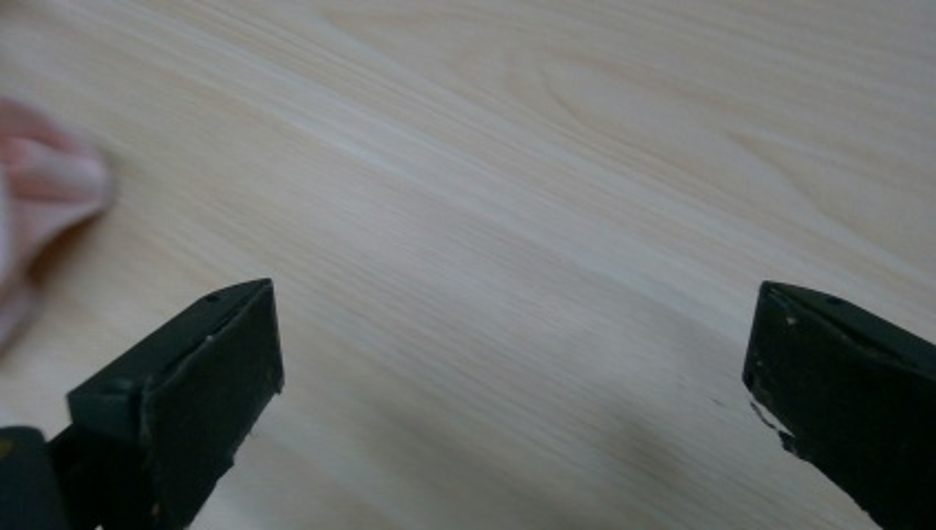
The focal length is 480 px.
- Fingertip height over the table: 2.1 cm.
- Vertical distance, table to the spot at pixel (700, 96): 0.0 cm.
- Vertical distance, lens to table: 12.5 cm.
